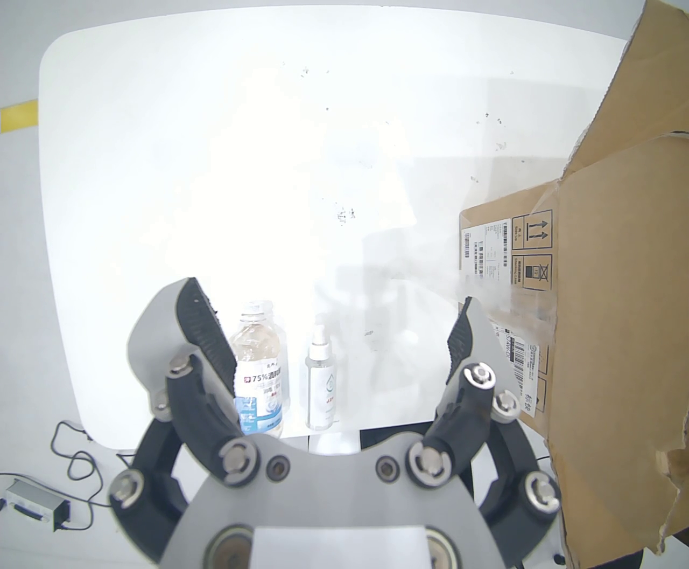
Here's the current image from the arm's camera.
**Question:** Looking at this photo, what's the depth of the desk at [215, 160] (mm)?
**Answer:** Somewhere near 328 millimetres.

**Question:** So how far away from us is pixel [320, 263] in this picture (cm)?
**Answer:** Maybe 35 centimetres.

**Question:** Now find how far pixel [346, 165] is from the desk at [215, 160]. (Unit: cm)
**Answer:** Around 17 centimetres.

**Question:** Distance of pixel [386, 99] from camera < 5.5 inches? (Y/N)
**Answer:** N

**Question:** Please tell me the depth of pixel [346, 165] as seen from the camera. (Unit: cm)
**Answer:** I'd say 34 centimetres.

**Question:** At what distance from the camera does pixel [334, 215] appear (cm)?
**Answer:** The camera is 35 centimetres from pixel [334, 215].

